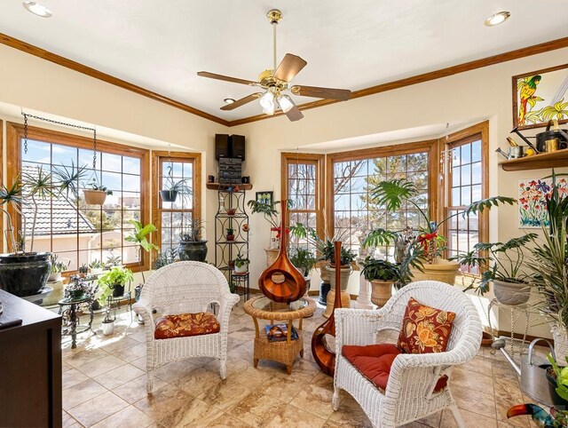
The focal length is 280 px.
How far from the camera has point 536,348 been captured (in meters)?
2.79

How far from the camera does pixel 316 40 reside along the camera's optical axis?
2621mm

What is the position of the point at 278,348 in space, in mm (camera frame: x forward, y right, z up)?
(2342, -48, -1130)

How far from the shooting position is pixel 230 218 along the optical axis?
15.8 ft

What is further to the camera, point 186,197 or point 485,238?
point 186,197

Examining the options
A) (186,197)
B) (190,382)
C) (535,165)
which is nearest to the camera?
(190,382)

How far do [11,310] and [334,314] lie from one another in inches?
74.1

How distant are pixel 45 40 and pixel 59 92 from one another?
496 mm

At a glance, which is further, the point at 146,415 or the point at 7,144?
the point at 7,144

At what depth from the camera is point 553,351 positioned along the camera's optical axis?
2.18 meters

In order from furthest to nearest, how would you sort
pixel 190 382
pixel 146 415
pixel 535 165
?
pixel 535 165 → pixel 190 382 → pixel 146 415

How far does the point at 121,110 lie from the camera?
3.49 metres

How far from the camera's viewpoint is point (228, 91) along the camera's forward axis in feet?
12.2

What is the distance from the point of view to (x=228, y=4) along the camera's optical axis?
2178mm

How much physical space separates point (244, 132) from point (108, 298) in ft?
10.4

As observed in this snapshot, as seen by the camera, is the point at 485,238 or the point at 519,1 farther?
the point at 485,238

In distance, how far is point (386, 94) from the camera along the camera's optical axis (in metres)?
3.60

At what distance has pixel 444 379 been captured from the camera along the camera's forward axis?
1580 mm

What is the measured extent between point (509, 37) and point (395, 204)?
1850 millimetres

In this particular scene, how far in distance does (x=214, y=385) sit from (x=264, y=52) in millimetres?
3056

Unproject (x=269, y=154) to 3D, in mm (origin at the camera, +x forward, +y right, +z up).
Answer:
(4578, -241, 984)

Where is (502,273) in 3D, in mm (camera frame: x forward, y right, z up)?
(2889, 2268, -621)

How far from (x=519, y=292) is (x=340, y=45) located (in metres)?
2.76
